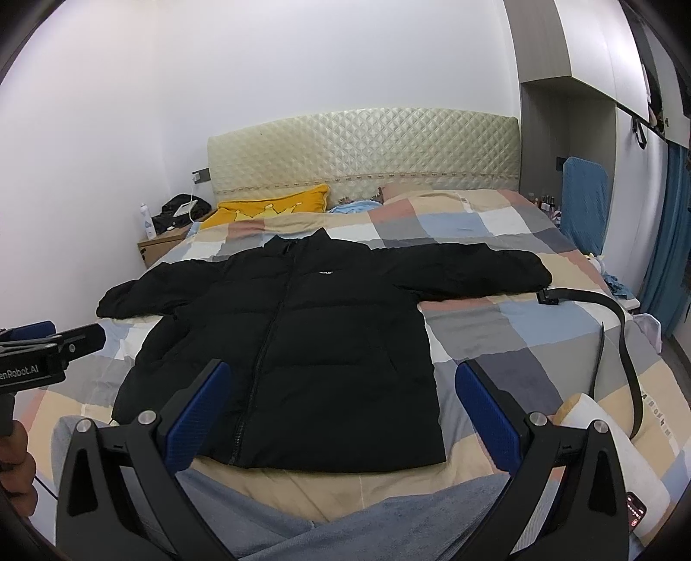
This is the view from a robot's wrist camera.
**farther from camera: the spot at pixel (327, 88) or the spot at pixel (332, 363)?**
The spot at pixel (327, 88) is the more distant one.

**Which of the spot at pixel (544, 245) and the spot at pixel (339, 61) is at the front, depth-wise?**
The nearer one is the spot at pixel (544, 245).

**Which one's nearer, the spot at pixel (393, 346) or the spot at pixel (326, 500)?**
The spot at pixel (326, 500) is the nearer one.

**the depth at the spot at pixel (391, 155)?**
1186 mm from the camera.

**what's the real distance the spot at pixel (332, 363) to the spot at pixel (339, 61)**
~1426 mm

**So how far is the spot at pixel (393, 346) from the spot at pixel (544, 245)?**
My estimate is 764 mm.

